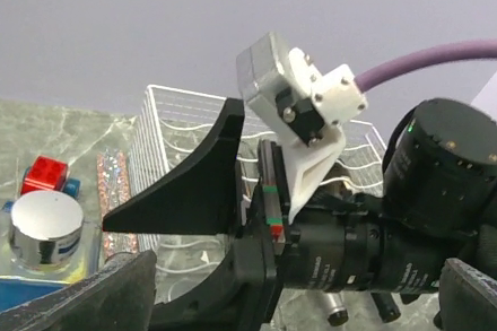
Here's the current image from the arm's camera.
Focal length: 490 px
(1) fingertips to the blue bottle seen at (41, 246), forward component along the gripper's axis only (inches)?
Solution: 2.2
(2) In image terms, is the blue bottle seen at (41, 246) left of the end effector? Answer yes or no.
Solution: Yes.
